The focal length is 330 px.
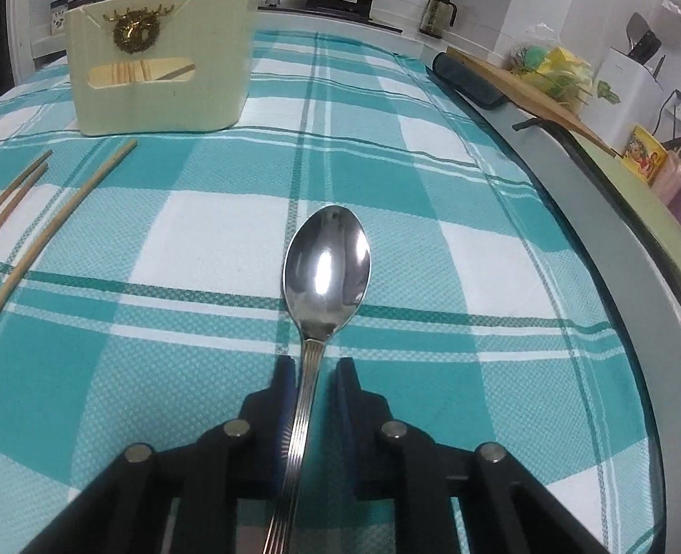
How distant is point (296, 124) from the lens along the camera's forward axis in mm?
228

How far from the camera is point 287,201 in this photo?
0.167 meters

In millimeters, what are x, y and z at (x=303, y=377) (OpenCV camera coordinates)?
(-13, 35, 109)

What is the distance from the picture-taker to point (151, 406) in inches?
3.49

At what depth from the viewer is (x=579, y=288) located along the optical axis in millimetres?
183

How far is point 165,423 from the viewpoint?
0.087 metres

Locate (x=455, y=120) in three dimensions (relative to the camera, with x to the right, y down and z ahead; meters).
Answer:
(0.138, -0.182, 0.332)

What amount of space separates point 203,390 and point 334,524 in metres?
0.062

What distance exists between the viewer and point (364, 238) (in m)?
0.131

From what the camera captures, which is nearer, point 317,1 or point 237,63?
point 237,63

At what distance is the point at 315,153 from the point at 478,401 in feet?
0.577

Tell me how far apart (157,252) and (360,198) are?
0.370ft

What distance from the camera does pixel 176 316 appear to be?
0.112 meters

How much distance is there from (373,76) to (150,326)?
40.8 centimetres

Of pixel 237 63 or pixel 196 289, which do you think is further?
pixel 237 63

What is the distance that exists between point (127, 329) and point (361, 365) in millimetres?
91

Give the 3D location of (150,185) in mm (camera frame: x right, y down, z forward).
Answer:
(-106, -52, 154)

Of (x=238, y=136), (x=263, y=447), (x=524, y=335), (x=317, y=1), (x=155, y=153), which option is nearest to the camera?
(x=263, y=447)

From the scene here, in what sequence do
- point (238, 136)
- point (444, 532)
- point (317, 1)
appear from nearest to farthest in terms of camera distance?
point (444, 532) → point (238, 136) → point (317, 1)

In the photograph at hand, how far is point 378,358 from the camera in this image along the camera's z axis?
0.121 meters

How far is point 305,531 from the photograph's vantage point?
0.076 metres

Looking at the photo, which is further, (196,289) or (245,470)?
(196,289)

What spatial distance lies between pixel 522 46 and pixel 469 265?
0.704 metres
